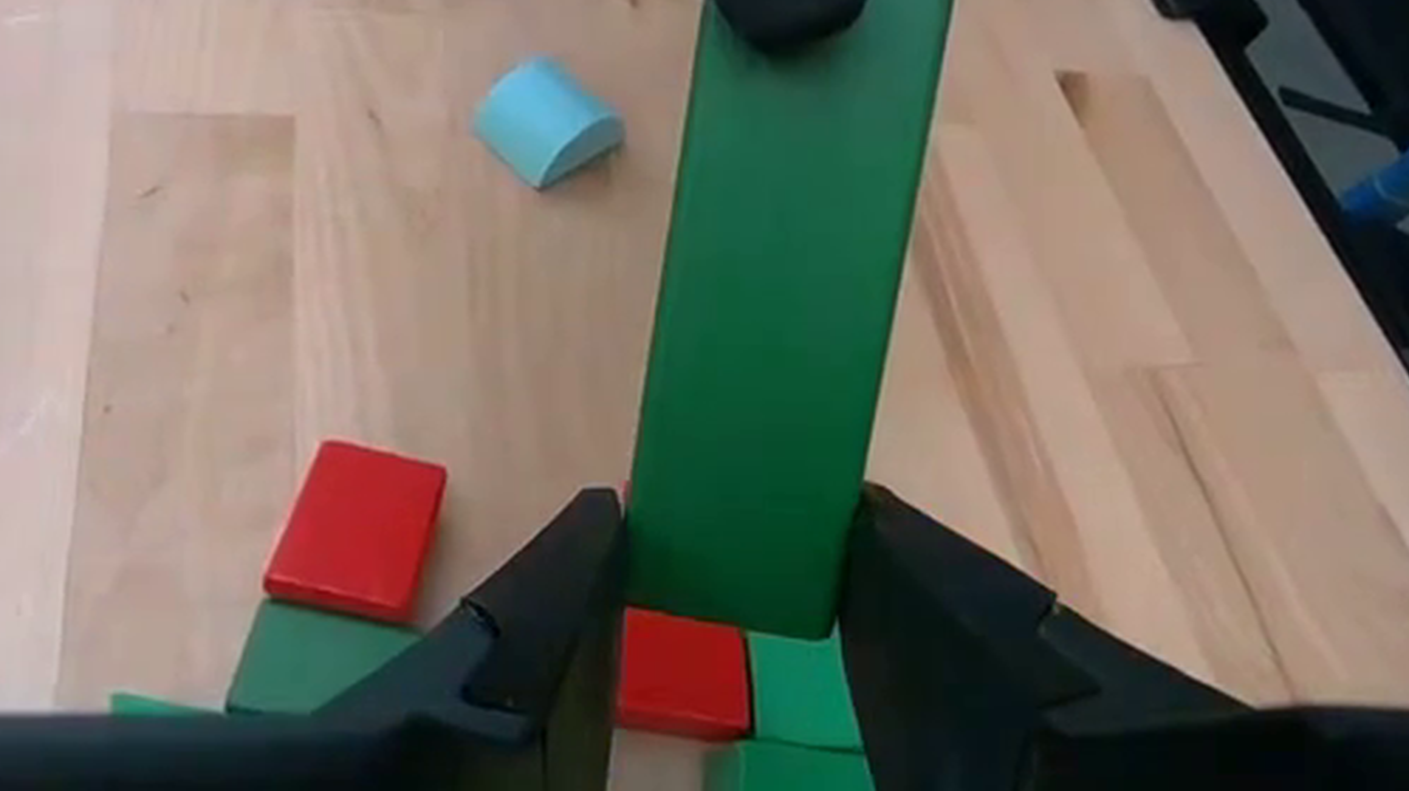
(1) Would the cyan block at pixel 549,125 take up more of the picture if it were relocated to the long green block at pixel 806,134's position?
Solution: Yes.
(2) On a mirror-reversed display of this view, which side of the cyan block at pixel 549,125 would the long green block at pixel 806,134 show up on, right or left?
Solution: Left.
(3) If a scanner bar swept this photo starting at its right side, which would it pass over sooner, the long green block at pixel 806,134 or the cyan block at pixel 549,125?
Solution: The long green block.
